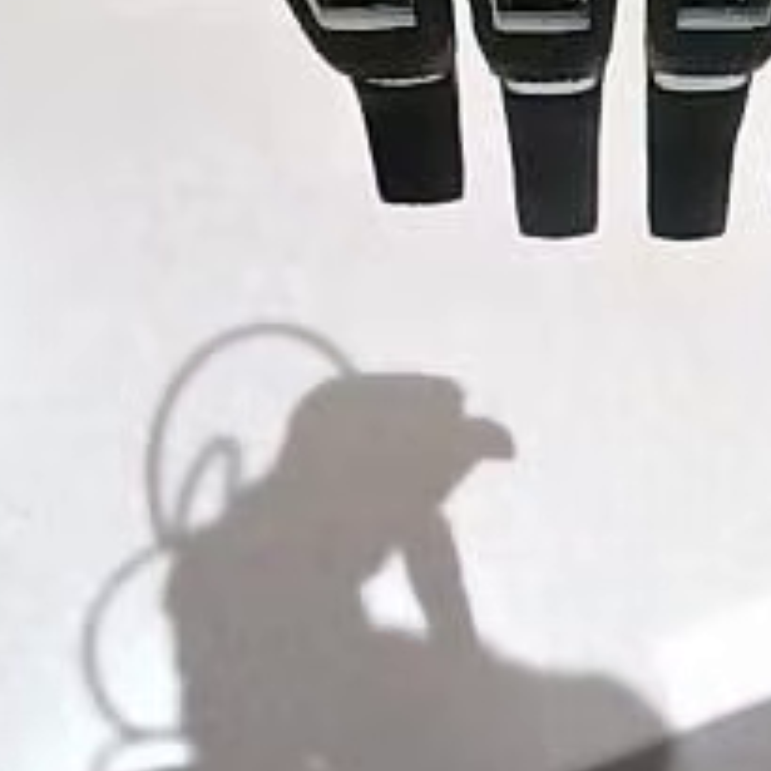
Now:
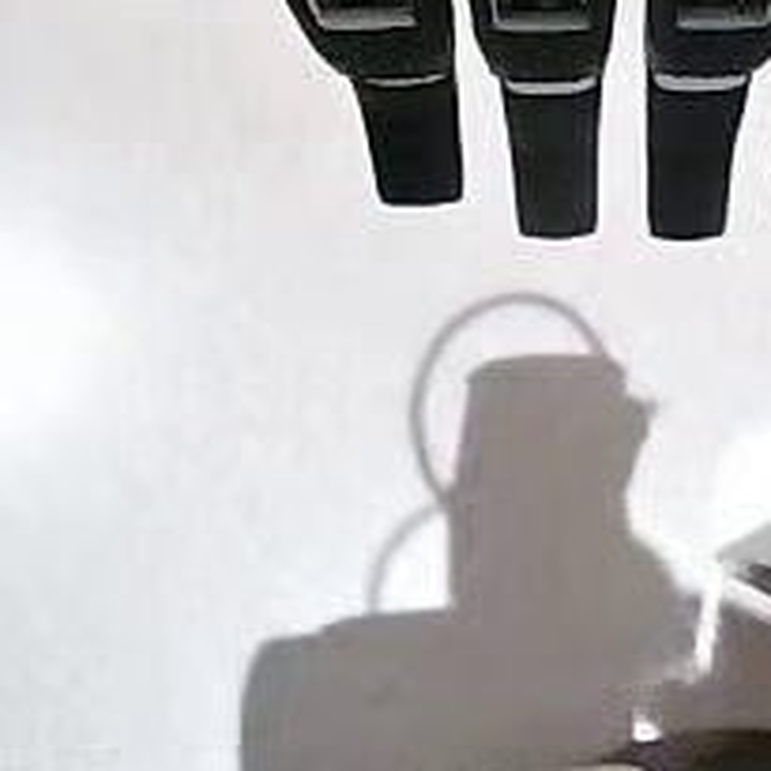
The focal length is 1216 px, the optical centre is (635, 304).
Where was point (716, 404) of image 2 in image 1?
[588, 617]
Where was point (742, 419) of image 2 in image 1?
[612, 636]
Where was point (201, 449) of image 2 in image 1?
[36, 592]
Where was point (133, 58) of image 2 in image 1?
[42, 157]
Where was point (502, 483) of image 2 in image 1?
[355, 672]
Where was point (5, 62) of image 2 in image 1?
out of view
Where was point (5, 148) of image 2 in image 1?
out of view
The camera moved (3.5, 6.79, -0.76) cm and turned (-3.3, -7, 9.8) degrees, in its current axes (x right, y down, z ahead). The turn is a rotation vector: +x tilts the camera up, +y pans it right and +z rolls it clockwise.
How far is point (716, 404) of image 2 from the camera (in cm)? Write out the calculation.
Same point in image 1: (588, 617)
Lens distortion: small
With the camera's turn undone = (588, 617) rotated by (3.3, 7, -9.8) degrees = (784, 536)
Shift in y = 536 - 404 = 132 px
Pixels from centre = 536 - 304 = 232 px
Depth = (focal length * move down - pixels from centre * move ahead) / shift = (1216 * 6.79 - 232 * (-0.76)) / 132 = (8256.64 - (-176.32)) / 132 = 8432.96 / 132 = 63.9 cm
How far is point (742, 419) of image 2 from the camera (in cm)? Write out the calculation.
Same point in image 1: (612, 636)
Lens distortion: small
With the camera's turn undone = (612, 636) rotated by (3.3, 7, -9.8) degrees = (810, 551)
Shift in y = 551 - 419 = 132 px
Pixels from centre = 551 - 304 = 247 px
Depth = (focal length * move down - pixels from centre * move ahead) / shift = (1216 * 6.79 - 247 * (-0.76)) / 132 = (8256.64 - (-187.72)) / 132 = 8444.36 / 132 = 64.0 cm
